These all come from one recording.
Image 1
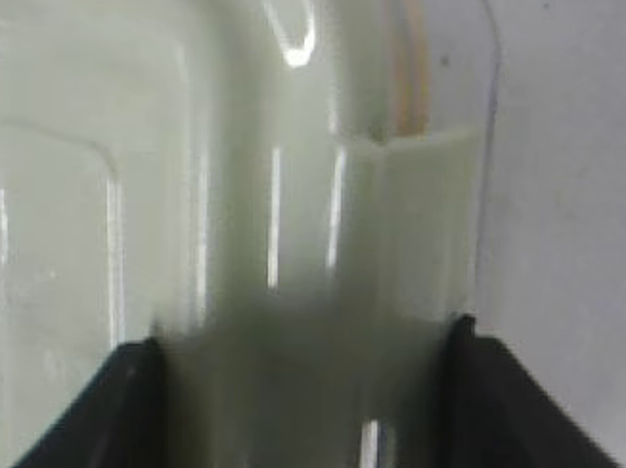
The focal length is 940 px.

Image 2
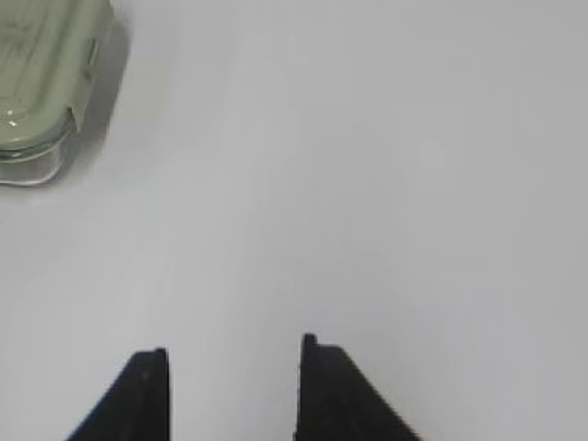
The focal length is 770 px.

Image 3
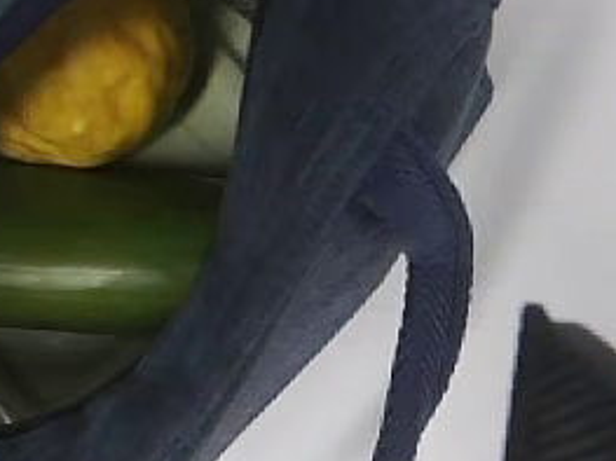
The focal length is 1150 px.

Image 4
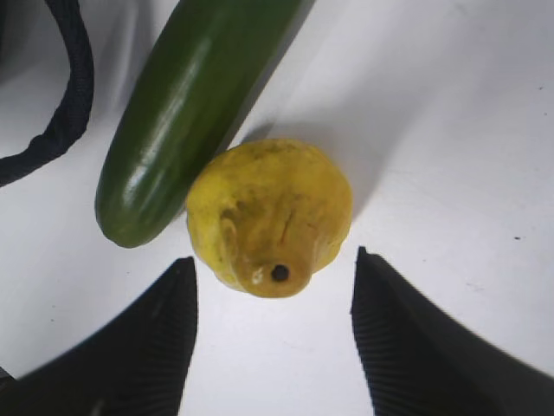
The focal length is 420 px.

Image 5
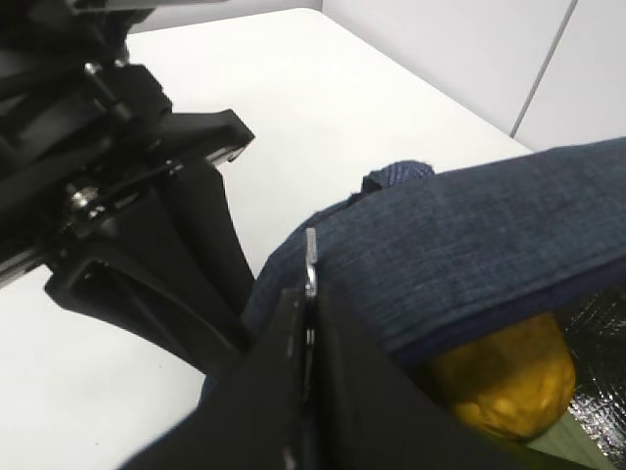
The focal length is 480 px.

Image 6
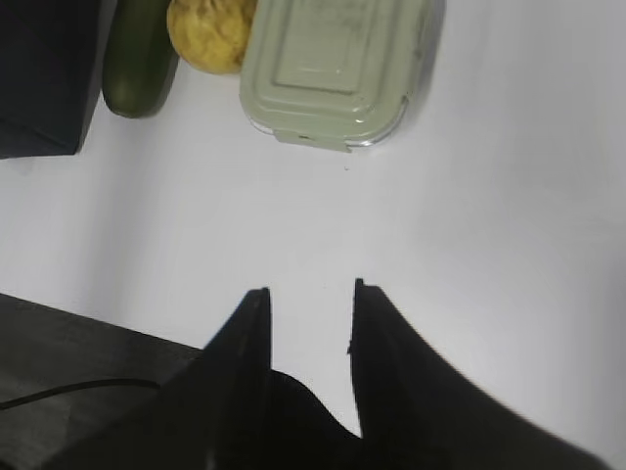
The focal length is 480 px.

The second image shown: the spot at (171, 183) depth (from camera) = 16 inches
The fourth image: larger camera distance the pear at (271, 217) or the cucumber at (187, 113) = the cucumber
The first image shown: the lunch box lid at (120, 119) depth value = 4 inches
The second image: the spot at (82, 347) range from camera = 14 inches
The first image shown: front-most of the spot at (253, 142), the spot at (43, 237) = the spot at (253, 142)
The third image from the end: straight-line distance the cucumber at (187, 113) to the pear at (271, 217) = 3 inches
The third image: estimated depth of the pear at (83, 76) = 10 inches
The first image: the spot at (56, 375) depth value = 5 inches
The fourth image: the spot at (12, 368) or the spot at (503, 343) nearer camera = the spot at (503, 343)
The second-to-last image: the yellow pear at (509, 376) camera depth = 8 inches
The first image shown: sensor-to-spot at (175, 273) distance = 4 inches
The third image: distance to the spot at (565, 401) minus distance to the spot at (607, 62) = -11 inches
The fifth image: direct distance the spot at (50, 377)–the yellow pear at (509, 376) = 11 inches
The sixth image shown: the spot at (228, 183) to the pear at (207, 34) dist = 4 inches
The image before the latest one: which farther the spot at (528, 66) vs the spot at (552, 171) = the spot at (528, 66)
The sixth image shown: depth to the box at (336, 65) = 11 inches
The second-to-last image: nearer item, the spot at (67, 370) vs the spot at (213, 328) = the spot at (213, 328)
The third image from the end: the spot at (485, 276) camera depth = 8 inches
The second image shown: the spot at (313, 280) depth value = 15 inches
